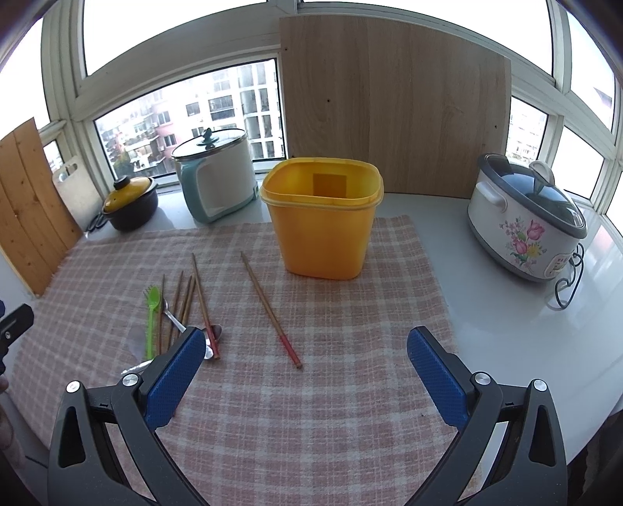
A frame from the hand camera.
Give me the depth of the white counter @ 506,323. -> about 10.2 inches
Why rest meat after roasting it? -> So it keeps its juices
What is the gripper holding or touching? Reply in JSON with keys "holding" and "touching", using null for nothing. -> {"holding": null, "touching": null}
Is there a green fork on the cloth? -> Yes, there is.
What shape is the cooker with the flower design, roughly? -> Oval
